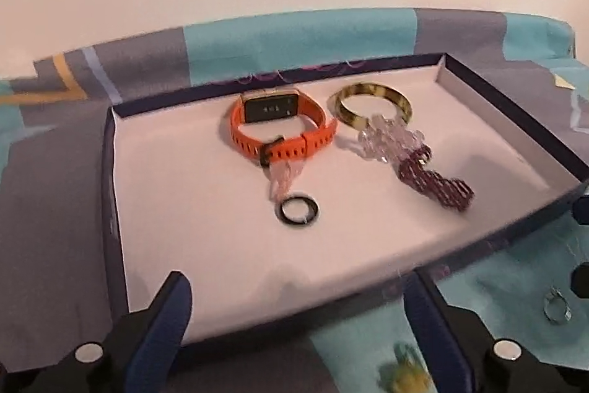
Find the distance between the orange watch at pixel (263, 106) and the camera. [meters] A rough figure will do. Around 0.27 m.
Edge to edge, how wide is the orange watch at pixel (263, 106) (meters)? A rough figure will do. About 0.07 m.
